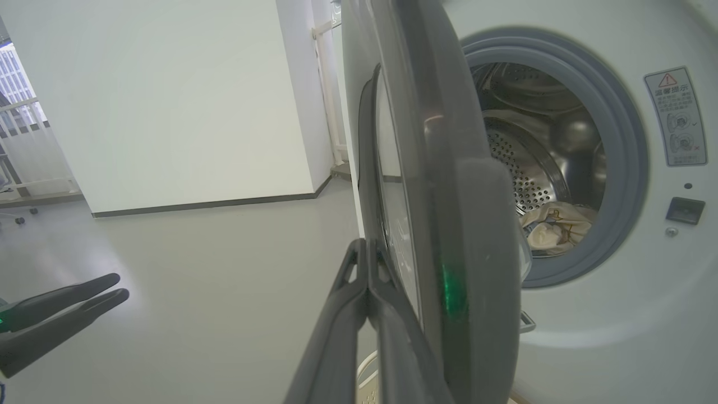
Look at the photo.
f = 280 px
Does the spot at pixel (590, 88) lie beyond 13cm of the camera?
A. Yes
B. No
A. Yes
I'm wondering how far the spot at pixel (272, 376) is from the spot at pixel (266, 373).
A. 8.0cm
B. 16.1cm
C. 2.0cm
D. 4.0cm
C. 2.0cm
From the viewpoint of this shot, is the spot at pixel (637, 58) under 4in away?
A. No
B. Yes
A. No
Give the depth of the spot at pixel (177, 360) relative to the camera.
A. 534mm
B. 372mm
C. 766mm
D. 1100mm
C. 766mm
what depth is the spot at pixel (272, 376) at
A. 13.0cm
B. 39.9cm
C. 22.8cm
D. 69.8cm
D. 69.8cm
